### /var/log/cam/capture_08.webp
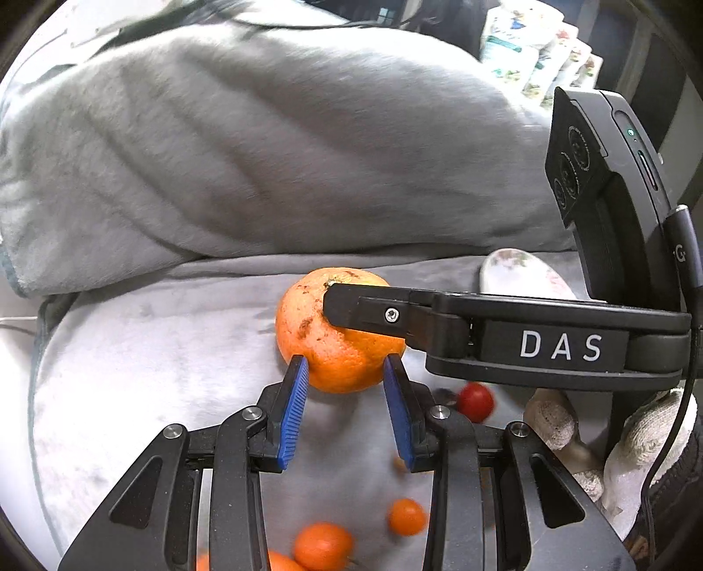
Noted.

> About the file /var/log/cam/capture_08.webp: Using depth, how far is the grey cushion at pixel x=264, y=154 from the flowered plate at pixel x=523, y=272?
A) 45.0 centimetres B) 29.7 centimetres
B) 29.7 centimetres
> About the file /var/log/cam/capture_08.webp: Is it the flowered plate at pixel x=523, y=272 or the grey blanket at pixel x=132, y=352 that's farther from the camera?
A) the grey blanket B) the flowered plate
B) the flowered plate
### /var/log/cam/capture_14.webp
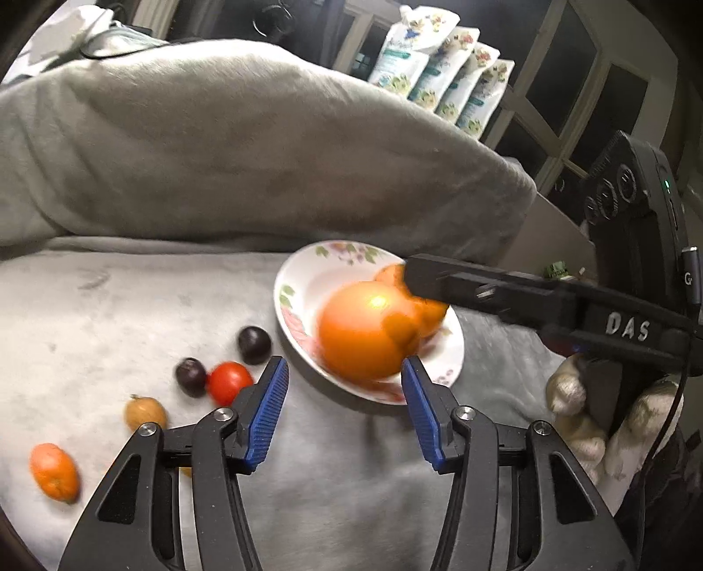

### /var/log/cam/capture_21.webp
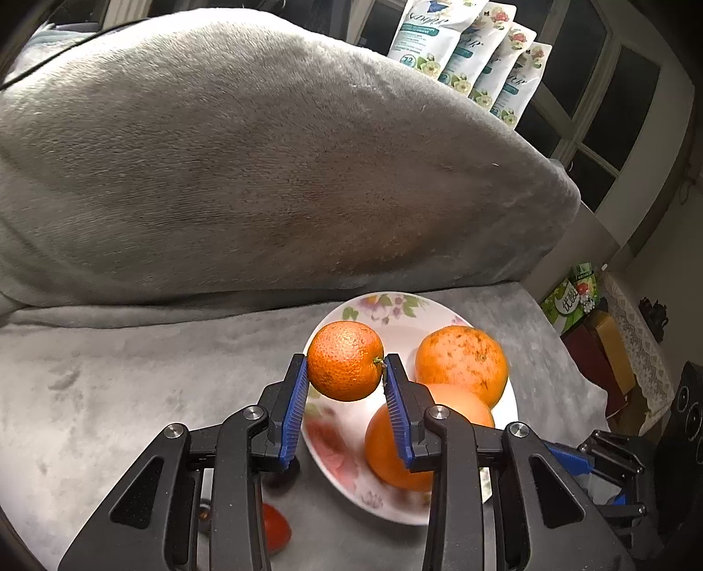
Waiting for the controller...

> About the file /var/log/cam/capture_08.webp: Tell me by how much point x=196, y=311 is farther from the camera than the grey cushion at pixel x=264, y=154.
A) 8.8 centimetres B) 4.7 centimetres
B) 4.7 centimetres
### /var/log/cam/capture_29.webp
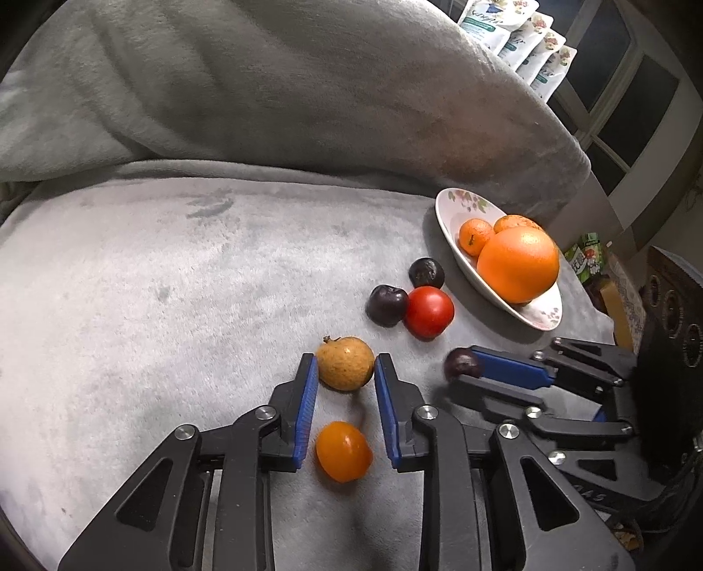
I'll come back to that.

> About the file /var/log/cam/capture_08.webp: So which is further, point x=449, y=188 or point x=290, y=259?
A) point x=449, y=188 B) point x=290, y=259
B) point x=290, y=259
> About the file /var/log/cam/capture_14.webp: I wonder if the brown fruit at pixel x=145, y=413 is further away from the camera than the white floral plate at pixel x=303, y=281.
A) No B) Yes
A) No
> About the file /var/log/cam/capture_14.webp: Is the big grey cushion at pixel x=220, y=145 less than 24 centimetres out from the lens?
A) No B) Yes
B) Yes
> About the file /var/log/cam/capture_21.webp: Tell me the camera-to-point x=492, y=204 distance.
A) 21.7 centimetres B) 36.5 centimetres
A) 21.7 centimetres
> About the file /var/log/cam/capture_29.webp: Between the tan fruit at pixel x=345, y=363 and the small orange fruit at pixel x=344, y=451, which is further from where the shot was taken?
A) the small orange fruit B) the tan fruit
B) the tan fruit
